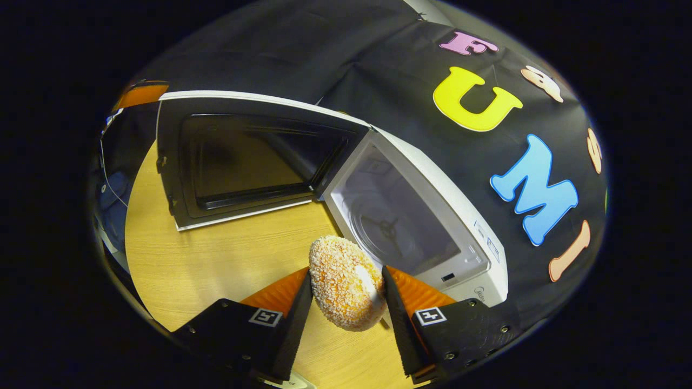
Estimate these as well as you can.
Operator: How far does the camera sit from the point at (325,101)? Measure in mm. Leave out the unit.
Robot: 796
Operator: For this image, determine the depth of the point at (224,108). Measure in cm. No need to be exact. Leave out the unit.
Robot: 12
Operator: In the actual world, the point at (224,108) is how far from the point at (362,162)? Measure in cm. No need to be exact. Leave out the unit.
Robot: 31
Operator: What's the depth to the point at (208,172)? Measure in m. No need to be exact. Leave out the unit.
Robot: 0.17
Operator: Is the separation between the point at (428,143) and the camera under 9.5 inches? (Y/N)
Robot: N
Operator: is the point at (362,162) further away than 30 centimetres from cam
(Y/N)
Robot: Y
